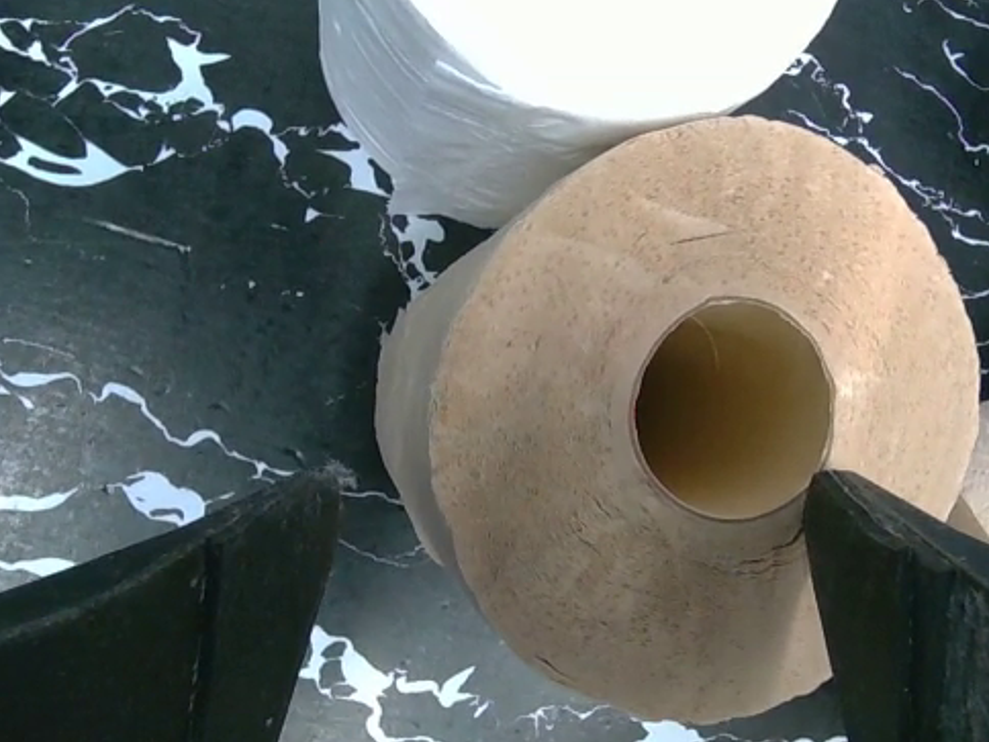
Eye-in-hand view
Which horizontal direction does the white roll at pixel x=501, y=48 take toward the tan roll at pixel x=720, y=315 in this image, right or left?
Right.

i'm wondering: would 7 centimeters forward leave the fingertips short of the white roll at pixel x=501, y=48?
No.

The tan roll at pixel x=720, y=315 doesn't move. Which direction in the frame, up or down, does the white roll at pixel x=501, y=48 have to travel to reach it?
Down.

